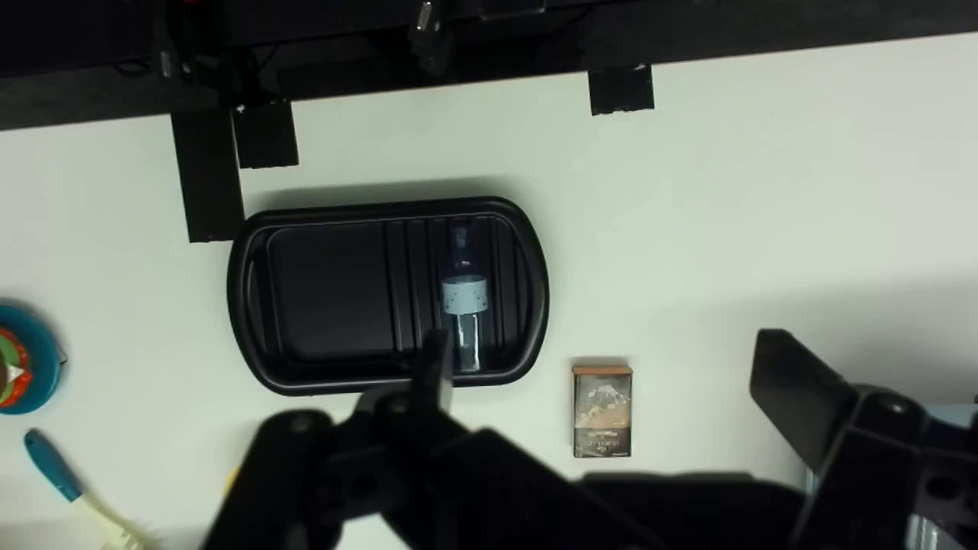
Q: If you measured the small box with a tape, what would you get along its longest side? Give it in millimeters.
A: ~81 mm
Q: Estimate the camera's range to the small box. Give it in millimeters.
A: ~473 mm
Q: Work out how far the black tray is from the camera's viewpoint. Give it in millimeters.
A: ~476 mm
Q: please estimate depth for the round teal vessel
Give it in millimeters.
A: ~481 mm
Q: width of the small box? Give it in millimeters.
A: ~49 mm
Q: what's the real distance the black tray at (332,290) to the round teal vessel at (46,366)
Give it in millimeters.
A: ~255 mm
